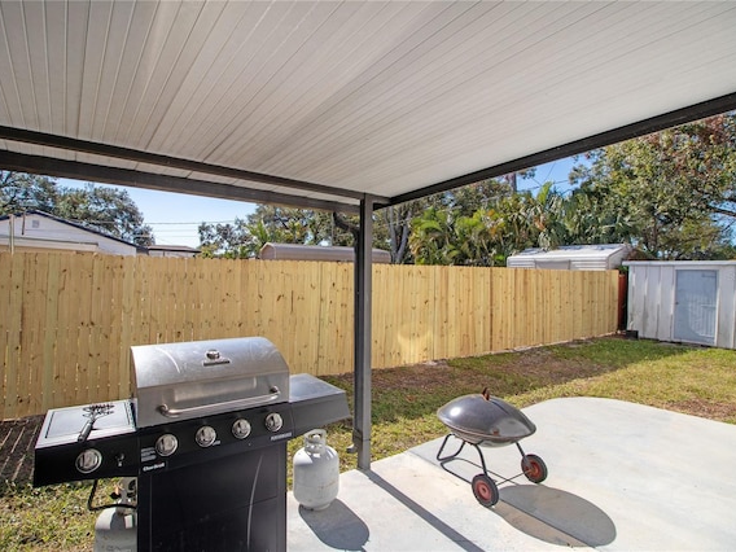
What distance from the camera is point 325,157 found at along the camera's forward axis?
283 centimetres

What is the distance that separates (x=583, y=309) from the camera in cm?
1099

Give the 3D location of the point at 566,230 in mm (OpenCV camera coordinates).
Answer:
(7971, -1847, 16562)

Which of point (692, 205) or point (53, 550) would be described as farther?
point (692, 205)

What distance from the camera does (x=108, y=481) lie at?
3304mm

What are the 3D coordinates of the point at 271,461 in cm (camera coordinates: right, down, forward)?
(-50, 96, 209)

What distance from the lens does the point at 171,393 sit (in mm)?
1811

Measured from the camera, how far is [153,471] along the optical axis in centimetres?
174

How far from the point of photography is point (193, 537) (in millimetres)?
1835

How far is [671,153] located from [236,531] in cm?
1695

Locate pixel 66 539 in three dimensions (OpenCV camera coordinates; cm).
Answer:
(-192, 168, 256)

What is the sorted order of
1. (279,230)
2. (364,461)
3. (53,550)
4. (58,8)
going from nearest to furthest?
(58,8), (53,550), (364,461), (279,230)

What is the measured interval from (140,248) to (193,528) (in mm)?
16457

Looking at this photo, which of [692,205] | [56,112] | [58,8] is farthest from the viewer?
[692,205]

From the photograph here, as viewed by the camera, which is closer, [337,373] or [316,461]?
[316,461]

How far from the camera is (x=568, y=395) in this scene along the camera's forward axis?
6.10 meters

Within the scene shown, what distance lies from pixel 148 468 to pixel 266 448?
544 millimetres

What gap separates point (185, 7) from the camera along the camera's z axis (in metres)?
1.32

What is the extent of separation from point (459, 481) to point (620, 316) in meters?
11.1

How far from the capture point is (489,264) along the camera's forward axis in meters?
15.2

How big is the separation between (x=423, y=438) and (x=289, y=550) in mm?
2109

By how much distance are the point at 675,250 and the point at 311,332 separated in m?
17.7

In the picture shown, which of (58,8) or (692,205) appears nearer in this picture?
(58,8)
